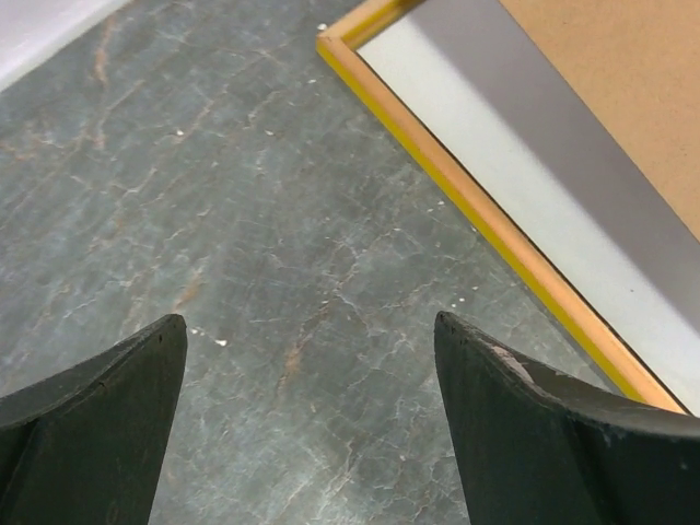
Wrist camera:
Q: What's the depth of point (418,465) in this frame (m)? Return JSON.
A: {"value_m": 0.335}
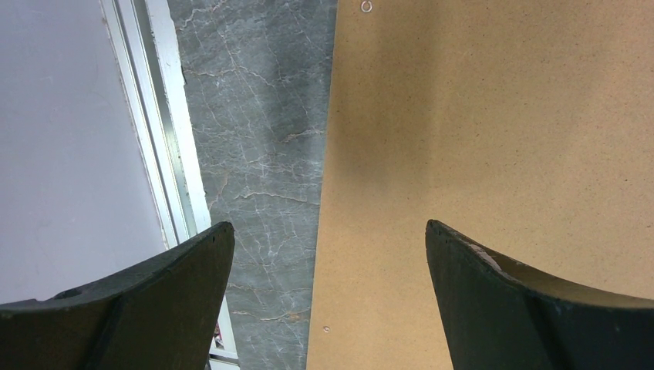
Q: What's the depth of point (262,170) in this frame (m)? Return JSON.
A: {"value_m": 0.193}
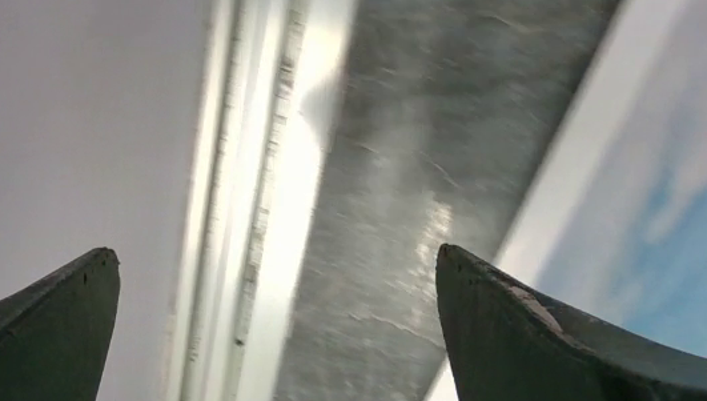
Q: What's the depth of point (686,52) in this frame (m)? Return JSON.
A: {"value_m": 0.184}
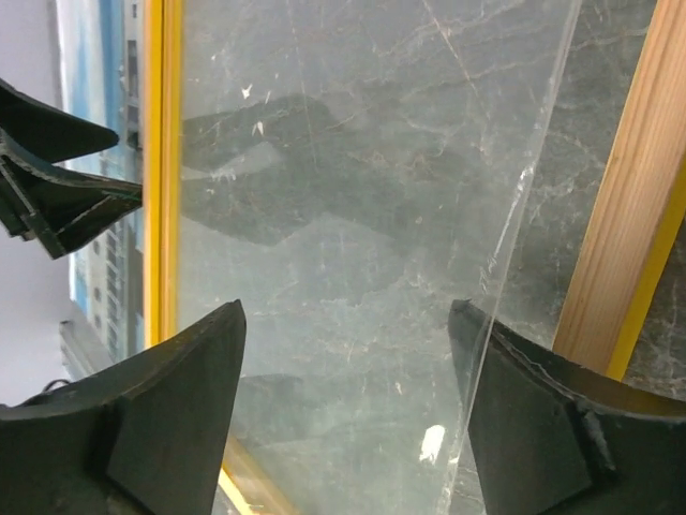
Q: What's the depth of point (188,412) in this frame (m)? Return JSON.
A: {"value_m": 0.099}
